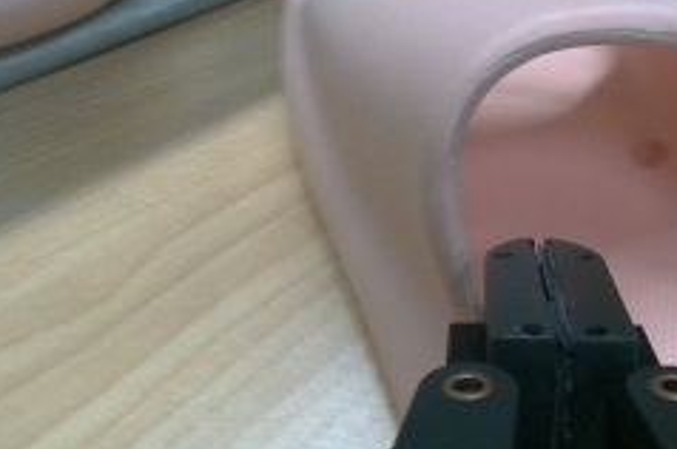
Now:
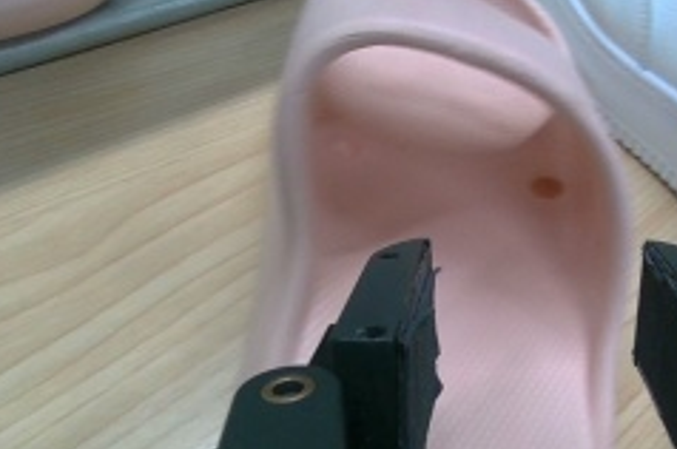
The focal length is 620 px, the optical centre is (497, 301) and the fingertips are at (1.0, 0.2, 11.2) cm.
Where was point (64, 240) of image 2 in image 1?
[83, 283]
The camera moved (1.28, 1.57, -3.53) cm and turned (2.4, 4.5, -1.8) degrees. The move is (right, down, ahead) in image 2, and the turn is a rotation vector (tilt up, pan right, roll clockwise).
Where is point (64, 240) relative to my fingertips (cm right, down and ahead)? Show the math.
Match in image 1: (83, 283)
Lens distortion: small
Corrected for the turn = (83, 283) rotated by (-2.4, -4.5, 1.8) degrees = (9, 294)
Shift in x = 9 − 64 = -55 px
Pixels from centre = 9 − 497 = -488 px
Depth = (focal length × move right − pixels from centre × move ahead) / shift = (620 × 1.28 − (-488) × (-3.53)) / (-55) = (793.6 − 1722.64) / (-55) = -929.04 / (-55) = 16.9 cm
Right of the camera ≈ -12.0 cm
Down from the camera ≈ -1.7 cm
From the fingertips = (right, down, depth) − fingertips = (-12.0, -1.7, 16.9) − (1.0, 0.2, 11.2) = (-13.0, -1.9, 5.7) cm
Between the fingers? no
